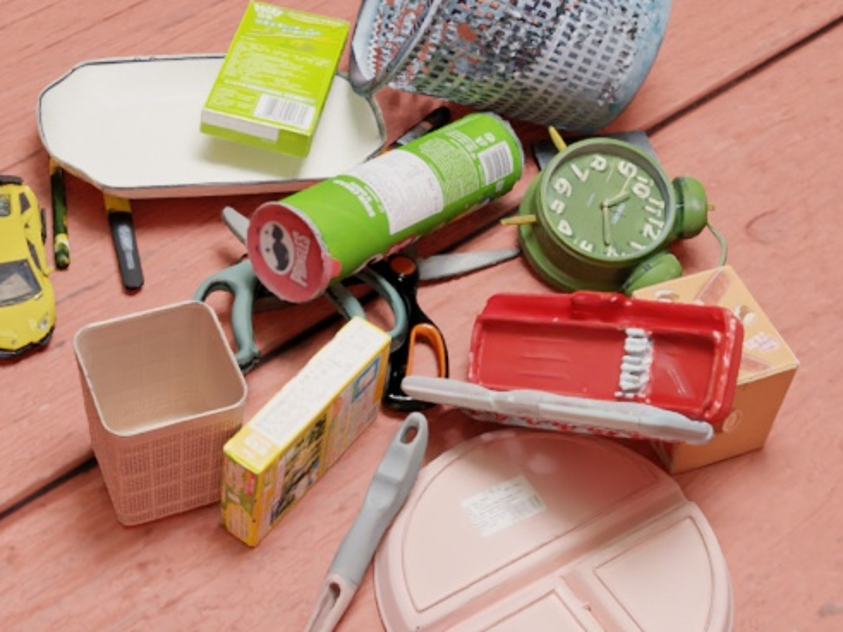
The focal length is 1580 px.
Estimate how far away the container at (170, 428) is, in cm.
99.3
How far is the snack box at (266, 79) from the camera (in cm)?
122.5
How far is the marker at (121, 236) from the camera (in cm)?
116.5
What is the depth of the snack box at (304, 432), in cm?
101.1
